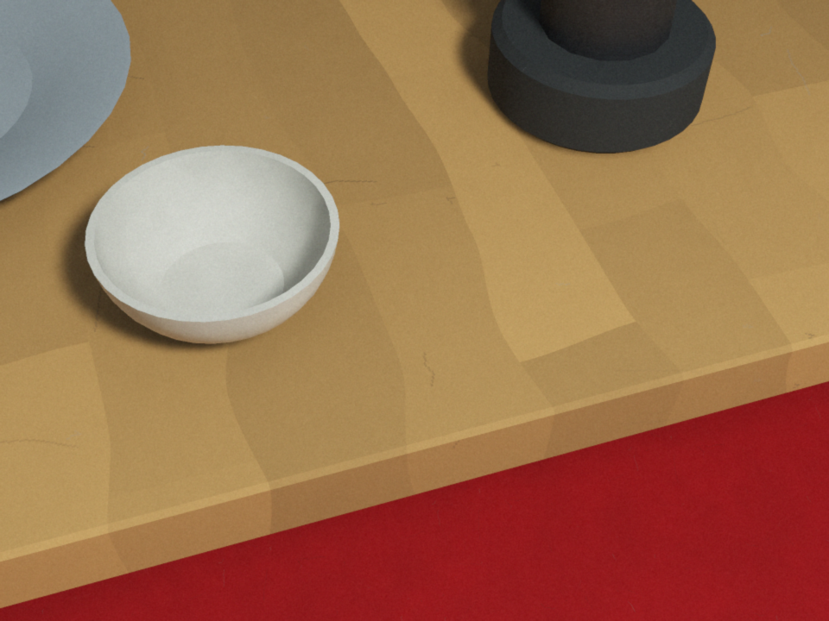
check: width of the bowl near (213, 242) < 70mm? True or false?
false

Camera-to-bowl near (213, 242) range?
roughly 434mm

